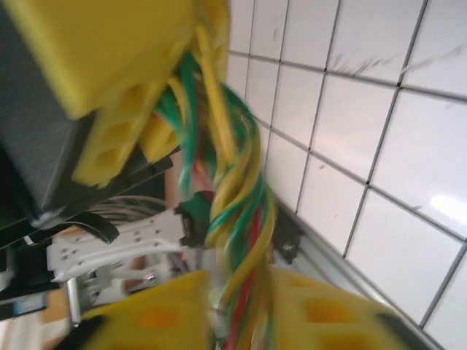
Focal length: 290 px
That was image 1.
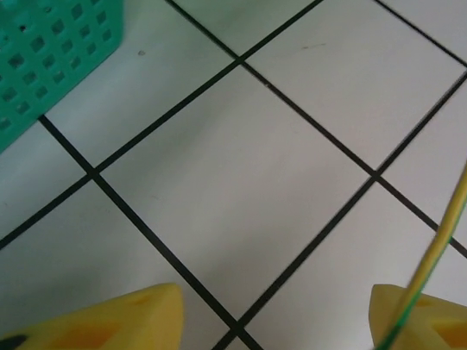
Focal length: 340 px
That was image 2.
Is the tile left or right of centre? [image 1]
Right.

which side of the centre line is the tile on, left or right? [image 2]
Right.

